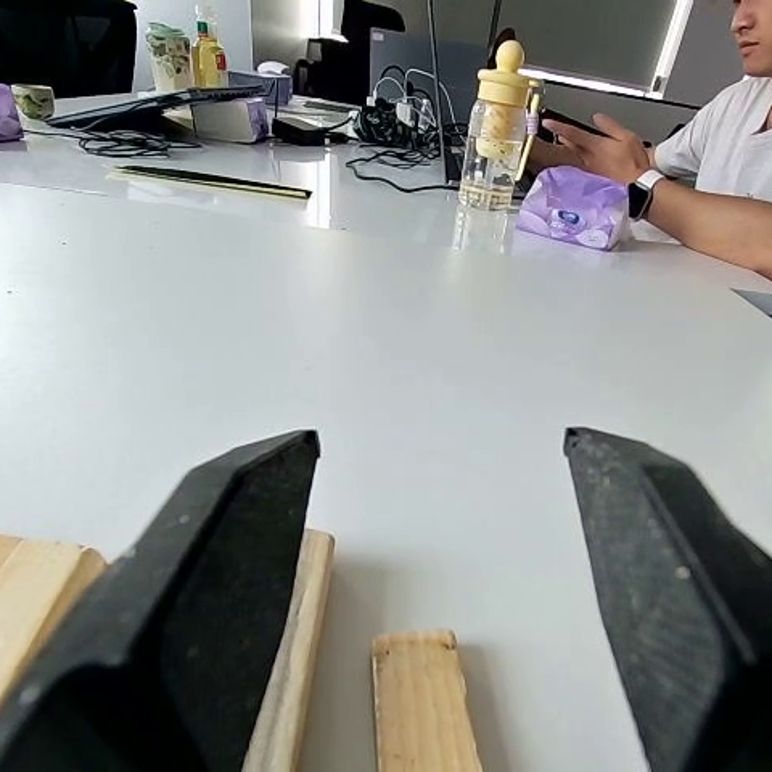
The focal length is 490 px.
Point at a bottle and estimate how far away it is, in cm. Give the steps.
Pixel: (497, 113)
Edge pixels: (469, 120), (525, 128)
Span in the image = sqrt((525 - 469)**2 + (128 - 120)**2) = 57 px
Real span ~ 7.2 cm
Depth = focal length * real span / span in the image = 490 * 7.2 / 57 = 61.9 cm
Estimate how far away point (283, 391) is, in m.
0.24
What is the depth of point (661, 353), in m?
0.34
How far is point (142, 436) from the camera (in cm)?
19.5
